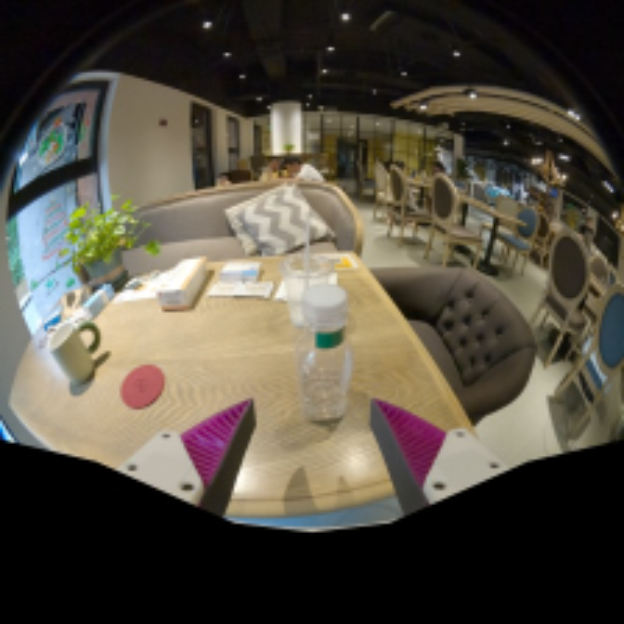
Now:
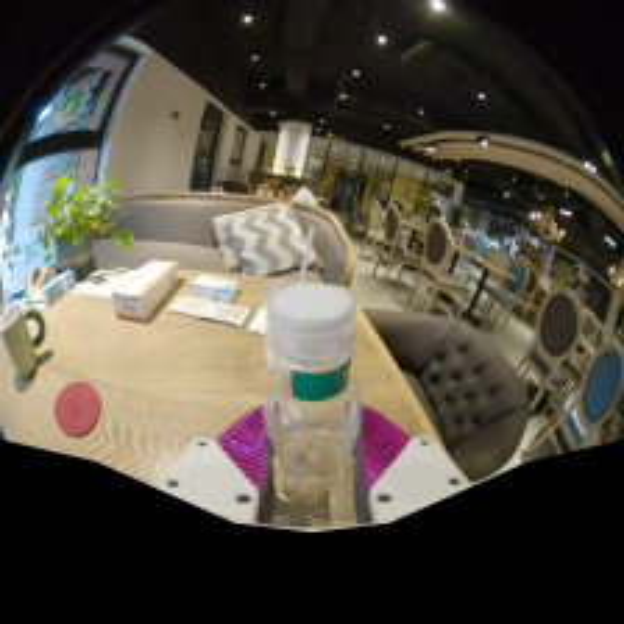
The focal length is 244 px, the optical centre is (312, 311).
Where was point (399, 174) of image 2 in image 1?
[398, 134]
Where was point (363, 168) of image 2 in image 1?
[360, 134]
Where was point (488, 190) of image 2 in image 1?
[488, 140]
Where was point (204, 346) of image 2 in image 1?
[241, 317]
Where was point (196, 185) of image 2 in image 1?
[200, 181]
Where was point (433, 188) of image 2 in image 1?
[433, 142]
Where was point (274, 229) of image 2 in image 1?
[284, 210]
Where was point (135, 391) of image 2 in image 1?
[192, 359]
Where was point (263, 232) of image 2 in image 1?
[274, 215]
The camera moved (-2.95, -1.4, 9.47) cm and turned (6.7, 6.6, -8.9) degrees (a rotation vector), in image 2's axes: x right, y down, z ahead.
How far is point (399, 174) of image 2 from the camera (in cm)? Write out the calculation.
Same point in image 1: (398, 134)
Lens distortion: too large to triangulate
Depth by eye ≈ 532.1 cm
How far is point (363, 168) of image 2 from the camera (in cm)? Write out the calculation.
Same point in image 1: (360, 134)
Lens distortion: too large to triangulate
Depth by eye ≈ 528.9 cm
